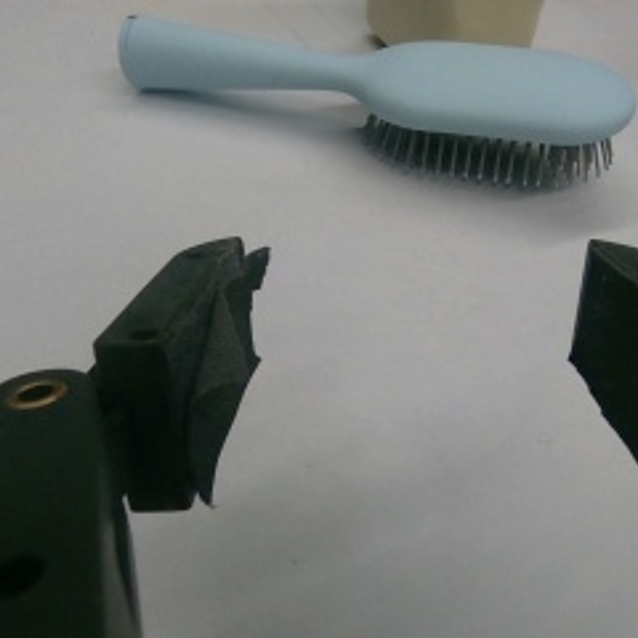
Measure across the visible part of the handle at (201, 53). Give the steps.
True size ~ 9.9 cm
Endpoints: (120, 52), (346, 55)
Size in pixels = sqrt((346 - 120)**2 + (55 - 52)**2) = 226 px
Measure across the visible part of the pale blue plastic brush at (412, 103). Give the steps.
True size ~ 21.6 cm
Endpoints: (124, 67), (620, 129)
Size in pixels = sqrt((620 - 124)**2 + (129 - 67)**2) = 500 px
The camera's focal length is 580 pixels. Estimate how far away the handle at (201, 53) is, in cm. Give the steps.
Distance from the camera = focal length * true size / size in pixels = 580 * 9.9 / 226 = 25.4 cm
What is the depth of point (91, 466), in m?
0.061
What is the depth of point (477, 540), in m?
0.145
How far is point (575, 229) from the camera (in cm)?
24.4
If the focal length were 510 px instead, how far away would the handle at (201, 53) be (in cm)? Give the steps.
Distance from the camera = focal length * true size / size in pixels = 510 * 9.9 / 226 = 22.3 cm
